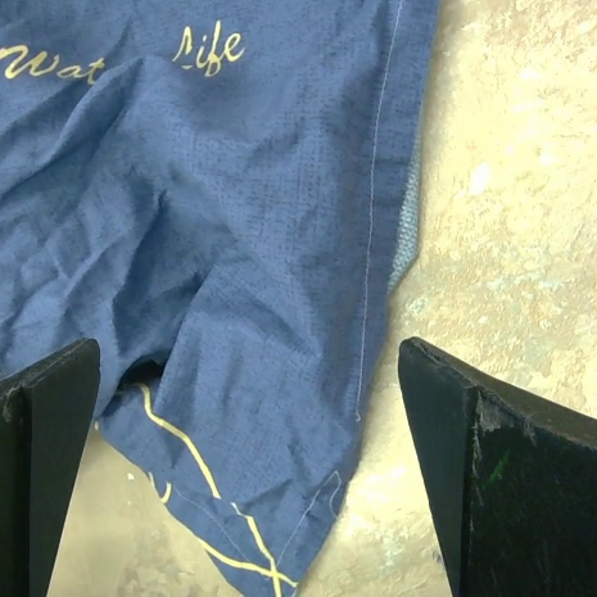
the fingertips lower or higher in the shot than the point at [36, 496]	higher
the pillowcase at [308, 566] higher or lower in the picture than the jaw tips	lower
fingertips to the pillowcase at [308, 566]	214 mm
